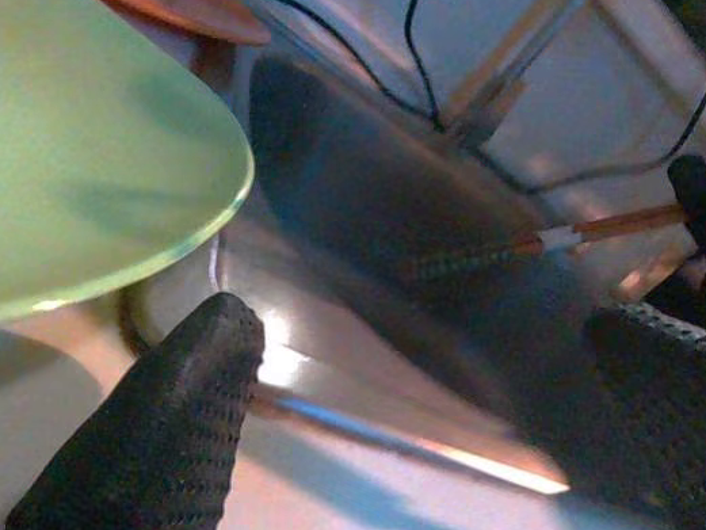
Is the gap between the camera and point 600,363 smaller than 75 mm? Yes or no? no
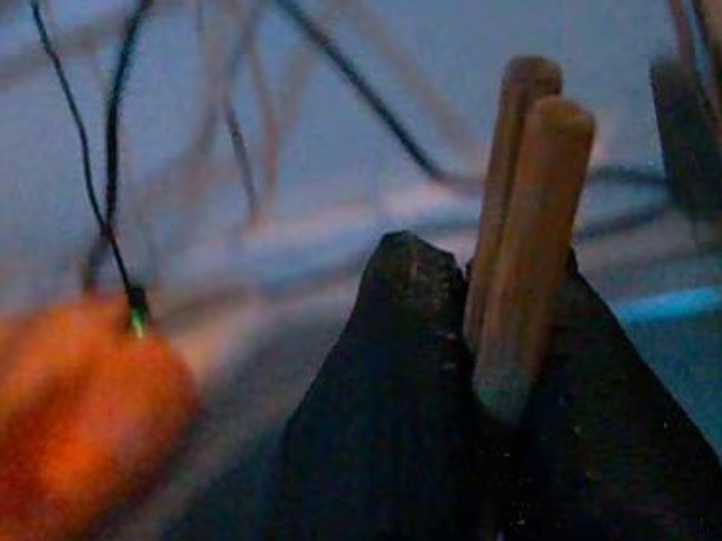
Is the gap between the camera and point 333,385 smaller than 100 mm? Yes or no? yes
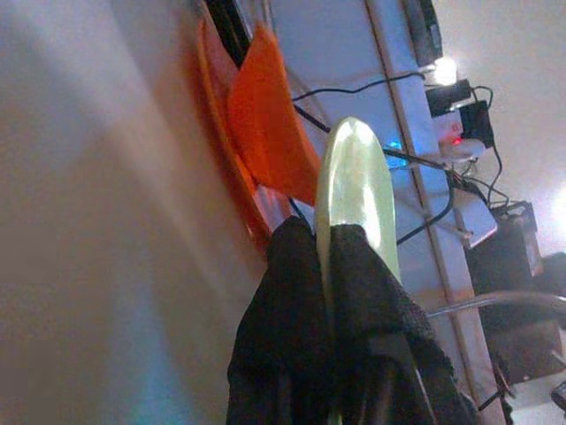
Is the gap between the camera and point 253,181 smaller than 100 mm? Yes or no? no
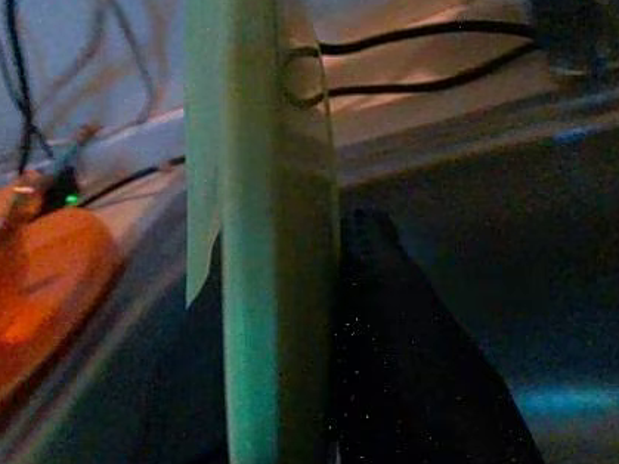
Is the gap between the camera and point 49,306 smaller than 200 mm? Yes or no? no
